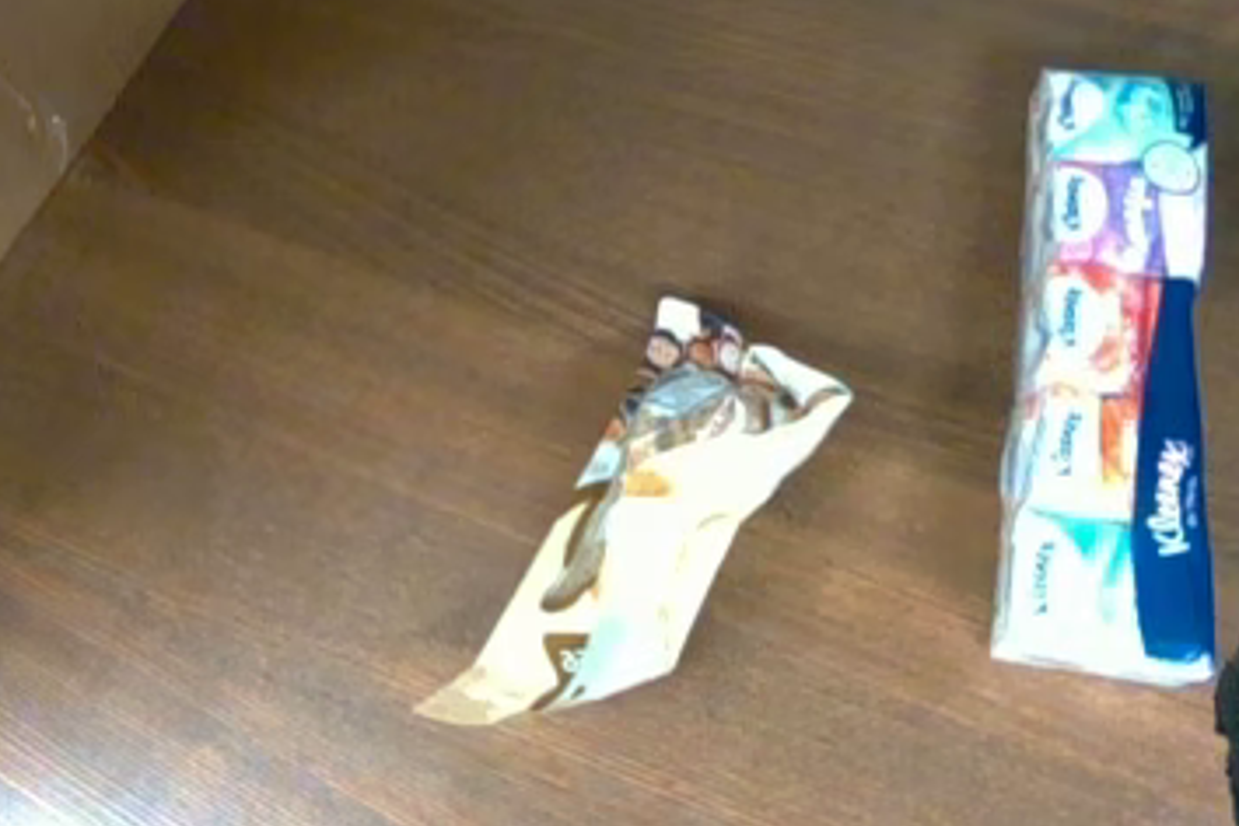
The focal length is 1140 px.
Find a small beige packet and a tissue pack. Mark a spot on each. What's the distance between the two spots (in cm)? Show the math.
Small beige packet: at (638, 512), depth ≈ 47.2 cm
Tissue pack: at (1111, 372), depth ≈ 46.1 cm
Gap in the image plane ≈ 20.1 cm
Depth gap = 47.2 - 46.1 = 1.1 cm
Total distance = √(gap in the image plane² + depth gap²) = √(20.1² + 1.1²) = 20.1 cm
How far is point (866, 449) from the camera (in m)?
0.522
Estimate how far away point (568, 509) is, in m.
0.529
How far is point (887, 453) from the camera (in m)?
0.521
